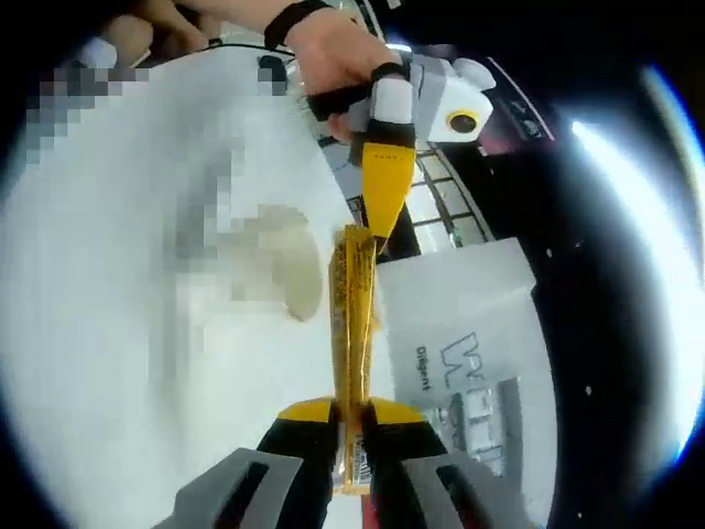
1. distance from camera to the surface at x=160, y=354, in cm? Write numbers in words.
nine centimetres
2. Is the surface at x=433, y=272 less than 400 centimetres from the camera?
yes
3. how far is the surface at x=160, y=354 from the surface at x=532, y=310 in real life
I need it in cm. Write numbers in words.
three hundred thirty centimetres
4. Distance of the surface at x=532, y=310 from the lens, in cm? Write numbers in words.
two hundred thirty centimetres
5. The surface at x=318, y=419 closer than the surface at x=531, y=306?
yes
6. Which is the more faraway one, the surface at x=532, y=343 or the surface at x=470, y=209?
the surface at x=470, y=209
